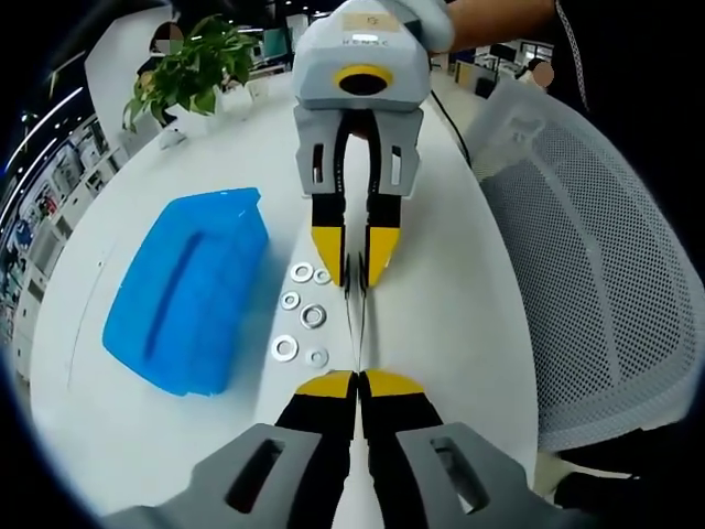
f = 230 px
nearer the camera? the point at (500, 258) or the blue container near (165, 353) the blue container near (165, 353)
nearer the camera? the tweezers near (364, 311) or the point at (379, 168) the point at (379, 168)
nearer the camera? the point at (162, 325) or the point at (180, 243) the point at (162, 325)
